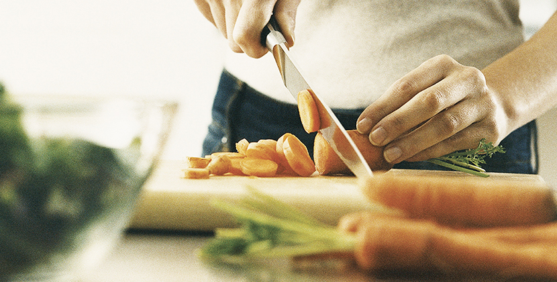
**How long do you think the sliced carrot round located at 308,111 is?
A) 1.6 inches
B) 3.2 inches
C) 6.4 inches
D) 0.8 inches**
A

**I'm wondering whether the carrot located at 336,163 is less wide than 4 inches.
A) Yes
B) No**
A

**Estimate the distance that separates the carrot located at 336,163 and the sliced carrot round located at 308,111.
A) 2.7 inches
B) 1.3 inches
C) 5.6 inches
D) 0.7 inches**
A

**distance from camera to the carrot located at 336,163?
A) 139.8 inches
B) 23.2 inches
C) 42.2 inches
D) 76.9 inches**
B

